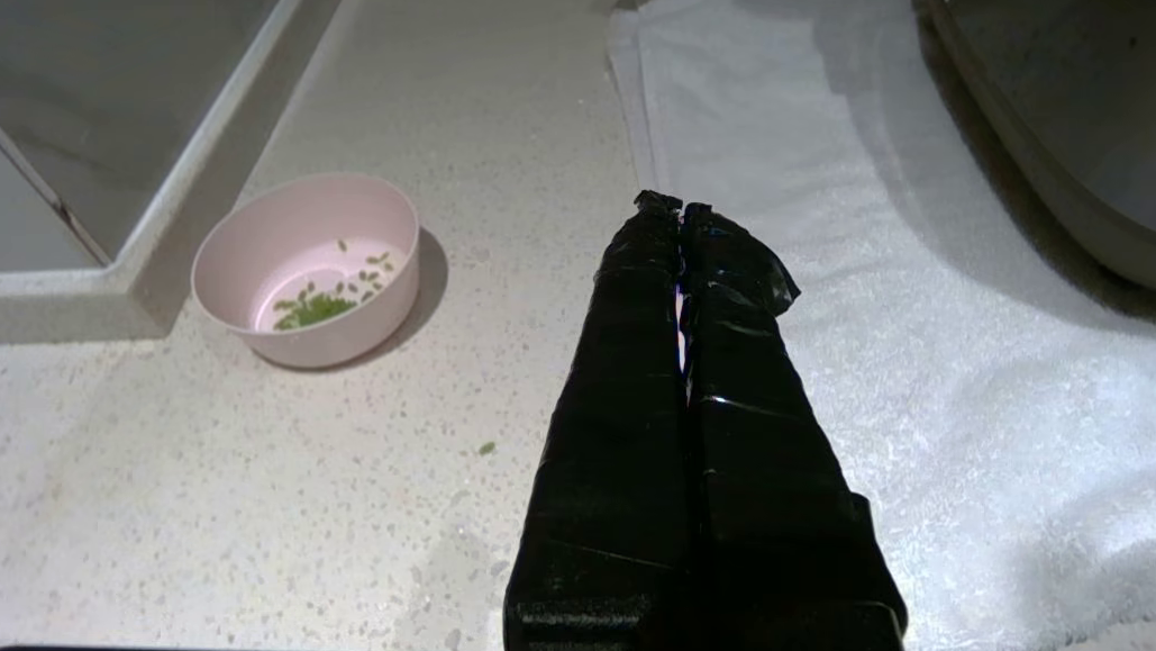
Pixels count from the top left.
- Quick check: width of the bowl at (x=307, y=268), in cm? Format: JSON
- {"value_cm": 11.6}
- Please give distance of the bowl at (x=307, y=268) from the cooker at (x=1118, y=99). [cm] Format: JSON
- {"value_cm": 41.4}
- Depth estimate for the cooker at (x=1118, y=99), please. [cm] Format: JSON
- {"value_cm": 30.0}
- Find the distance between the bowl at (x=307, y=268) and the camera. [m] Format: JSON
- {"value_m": 0.430}
